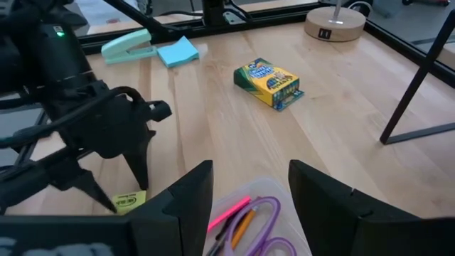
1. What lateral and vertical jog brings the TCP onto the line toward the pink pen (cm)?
0.2 centimetres to the left, 12.2 centimetres down
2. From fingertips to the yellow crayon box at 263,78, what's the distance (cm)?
~32.0 centimetres
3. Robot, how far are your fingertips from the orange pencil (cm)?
~17.0 centimetres
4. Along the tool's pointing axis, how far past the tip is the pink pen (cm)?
~11.9 centimetres
